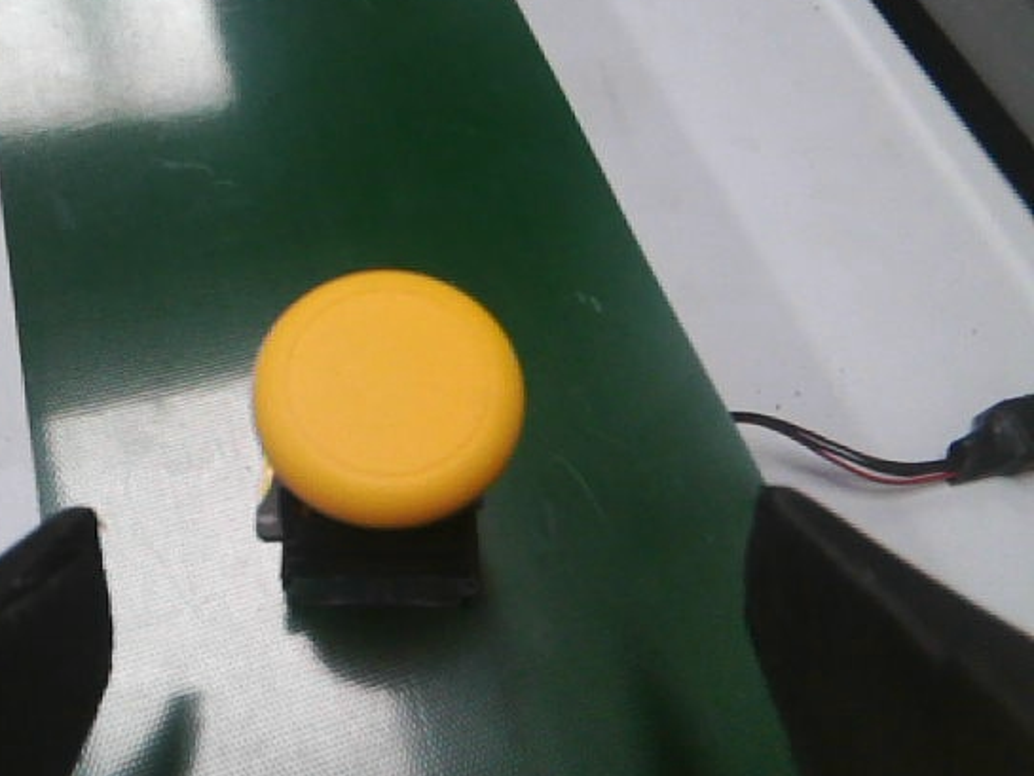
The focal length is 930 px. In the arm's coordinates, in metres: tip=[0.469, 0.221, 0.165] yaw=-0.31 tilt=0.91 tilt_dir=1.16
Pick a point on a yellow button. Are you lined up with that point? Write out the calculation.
Yellow button: at (386, 378)
Going straight down, the gripper lands at: (402, 673)
Error right in the image ≈ -0.008 m
Error up in the image ≈ 0.023 m
Image right, in the arm's axes = (cos(yaw), sin(yaw)) = (cos(-0.31), sin(-0.31)) = (0.952, -0.305)
Image up, in the arm's axes = (-sin(yaw), cos(yaw)) = (0.305, 0.952)
Move = error right × image right + error up × image up = -0.008 × (0.952, -0.305) + 0.023 × (0.305, 0.952) = (-0.001, 0.024) m
Goal = tip + move = (0.469, 0.221) + (-0.001, 0.024) = (0.468, 0.245) m
Distance to move = √((-0.001)² + 0.024²) = 0.024 m
Lined up (within 0.02 m)? 0.024 ≥ 0.02, so no
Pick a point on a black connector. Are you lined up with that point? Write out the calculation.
Black connector: at (998, 448)
Going straight down, the gripper lands at: (402, 673)
Error right in the image ≈ 0.180 m
Error up in the image ≈ 0.074 m
Image right, in the arm's axes = (cos(yaw), sin(yaw)) = (cos(-0.31), sin(-0.31)) = (0.952, -0.305)
Image up, in the arm's axes = (-sin(yaw), cos(yaw)) = (0.305, 0.952)
Move = error right × image right + error up × image up = 0.180 × (0.952, -0.305) + 0.074 × (0.305, 0.952) = (0.194, 0.016) m
Goal = tip + move = (0.469, 0.221) + (0.194, 0.016) = (0.663, 0.237) m
Distance to move = √(0.194² + 0.016²) = 0.195 m
Lined up (within 0.02 m)? 0.195 ≥ 0.02, so no
